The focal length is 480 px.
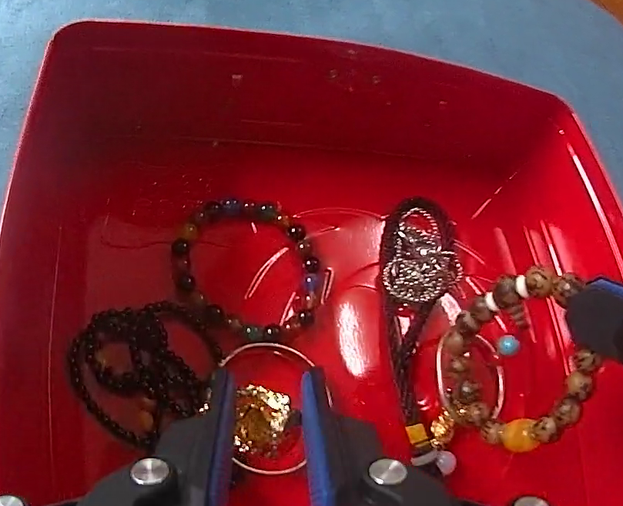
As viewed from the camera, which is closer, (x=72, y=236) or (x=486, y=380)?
(x=72, y=236)

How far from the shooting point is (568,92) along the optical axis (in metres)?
0.371

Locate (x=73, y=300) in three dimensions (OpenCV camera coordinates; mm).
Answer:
(-89, 17, 161)

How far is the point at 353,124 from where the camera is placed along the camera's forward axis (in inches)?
8.63

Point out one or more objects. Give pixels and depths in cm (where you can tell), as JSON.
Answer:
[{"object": "red tray", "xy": [305, 49], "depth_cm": 17.7}, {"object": "silver hoop", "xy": [266, 353]}, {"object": "dark bead bracelet", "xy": [243, 273]}, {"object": "black cord", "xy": [420, 265]}, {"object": "black bead string", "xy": [128, 365]}]

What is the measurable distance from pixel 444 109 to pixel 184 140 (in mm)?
125

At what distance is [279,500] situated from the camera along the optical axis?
0.507 feet

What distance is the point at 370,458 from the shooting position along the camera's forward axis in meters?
0.088

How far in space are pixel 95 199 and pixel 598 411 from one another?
0.853 feet

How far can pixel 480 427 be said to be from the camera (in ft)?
0.601

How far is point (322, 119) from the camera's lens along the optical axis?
21.3cm

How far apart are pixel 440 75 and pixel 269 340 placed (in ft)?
0.456

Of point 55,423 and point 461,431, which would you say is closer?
point 55,423

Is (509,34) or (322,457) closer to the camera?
(322,457)

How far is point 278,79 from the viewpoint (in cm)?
18.8

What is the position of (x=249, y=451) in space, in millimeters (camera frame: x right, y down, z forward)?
(-21, 71, 158)

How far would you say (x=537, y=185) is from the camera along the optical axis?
25.1 centimetres

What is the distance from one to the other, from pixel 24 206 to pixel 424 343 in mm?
167
